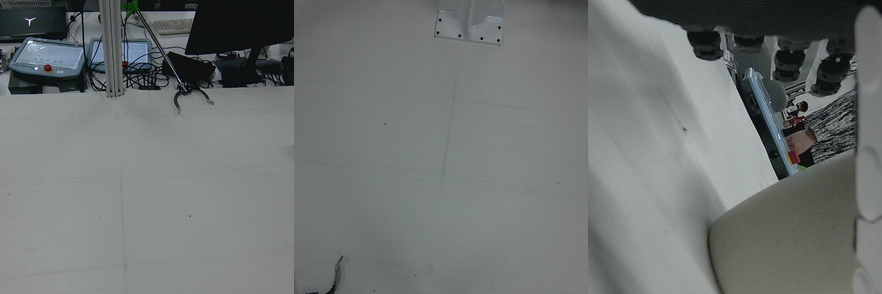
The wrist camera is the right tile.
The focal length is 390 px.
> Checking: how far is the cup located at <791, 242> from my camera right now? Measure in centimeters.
19.2
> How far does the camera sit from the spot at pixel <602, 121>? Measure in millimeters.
158
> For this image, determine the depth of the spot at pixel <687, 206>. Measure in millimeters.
211
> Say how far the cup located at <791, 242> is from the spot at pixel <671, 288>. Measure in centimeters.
6.2
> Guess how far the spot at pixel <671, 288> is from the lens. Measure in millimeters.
161
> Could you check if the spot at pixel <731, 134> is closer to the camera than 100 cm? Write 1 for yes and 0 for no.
1
